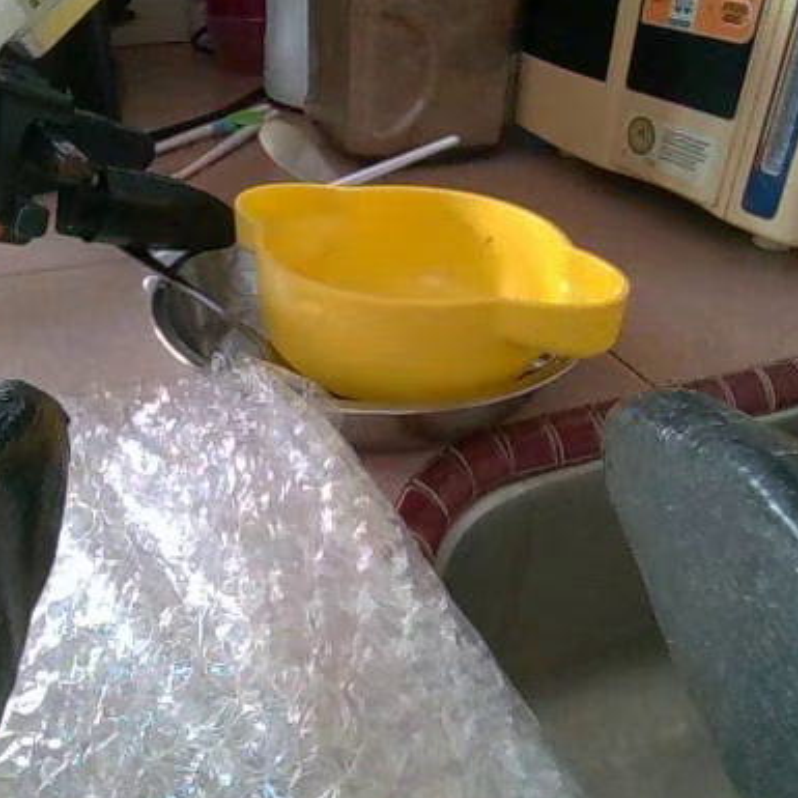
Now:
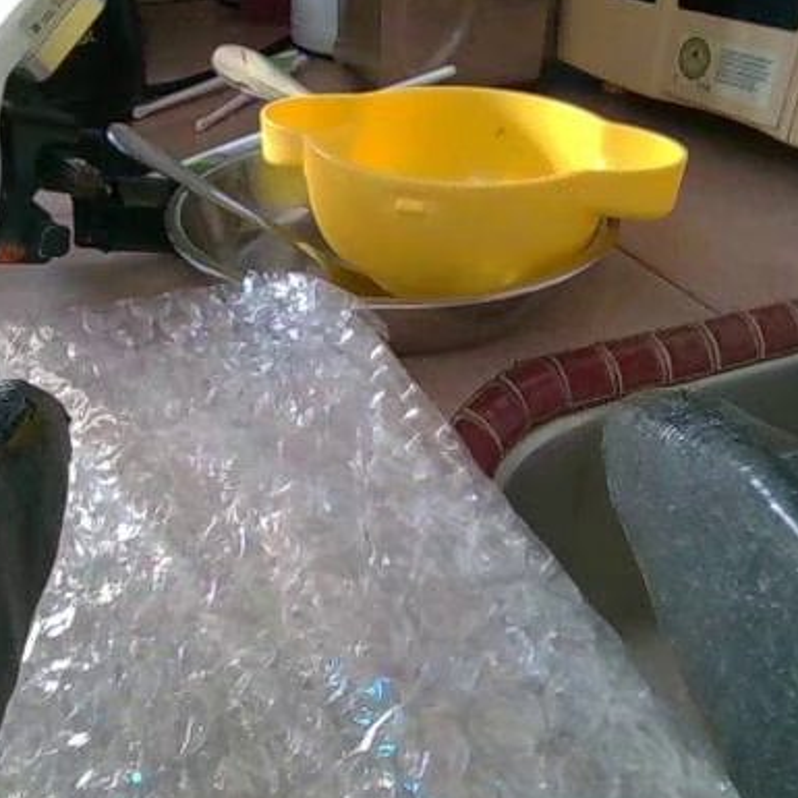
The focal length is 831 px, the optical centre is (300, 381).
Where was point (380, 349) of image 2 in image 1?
[331, 438]
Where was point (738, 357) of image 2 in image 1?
hidden
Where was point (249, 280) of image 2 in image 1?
[215, 365]
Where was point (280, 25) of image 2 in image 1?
[253, 76]
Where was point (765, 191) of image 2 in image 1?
[704, 264]
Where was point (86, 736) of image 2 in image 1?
out of view
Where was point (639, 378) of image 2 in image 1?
[579, 449]
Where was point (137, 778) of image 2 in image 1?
out of view
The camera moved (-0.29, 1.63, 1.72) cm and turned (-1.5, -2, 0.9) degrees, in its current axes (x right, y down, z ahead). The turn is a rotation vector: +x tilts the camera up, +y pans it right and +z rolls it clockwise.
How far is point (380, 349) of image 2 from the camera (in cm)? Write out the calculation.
In image 1: (331, 438)
Lens distortion: small
With the camera's turn undone = (331, 438) rotated by (1.5, 2, -0.9) degrees = (361, 416)
Parallax in y = 416 − 349 = 67 px
Pixels from centre = 416 − 381 = 35 px
Depth = (focal length × move down − pixels from centre × move ahead) ÷ parallax = (831 × 1.63 − 35 × 1.72) ÷ 67 = (1354.53 − 60.2) ÷ 67 = 1294.33 ÷ 67 = 19.3 cm
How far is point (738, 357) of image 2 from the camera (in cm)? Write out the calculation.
In image 1: hidden, so can't triangulate
Estimated depth ≈ 28.3 cm
